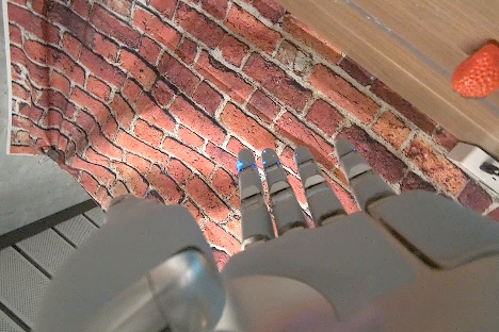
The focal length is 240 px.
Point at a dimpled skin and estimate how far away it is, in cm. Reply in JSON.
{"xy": [479, 70], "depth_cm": 22.8}
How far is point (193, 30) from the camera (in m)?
0.69
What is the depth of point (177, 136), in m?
0.73
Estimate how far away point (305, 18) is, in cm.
55.8
